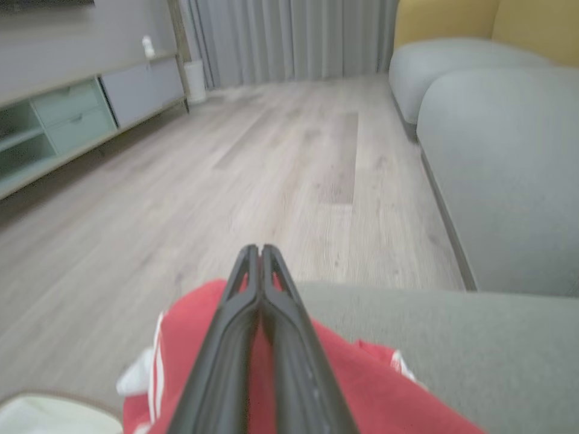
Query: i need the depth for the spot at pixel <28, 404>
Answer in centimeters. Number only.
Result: 46.4
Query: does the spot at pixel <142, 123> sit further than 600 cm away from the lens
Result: no
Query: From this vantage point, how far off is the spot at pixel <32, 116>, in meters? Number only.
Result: 1.352
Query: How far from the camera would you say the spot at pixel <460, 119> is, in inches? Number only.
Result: 34.5
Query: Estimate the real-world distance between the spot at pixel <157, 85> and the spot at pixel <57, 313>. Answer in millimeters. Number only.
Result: 1954
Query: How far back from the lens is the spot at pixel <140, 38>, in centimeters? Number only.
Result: 240.7
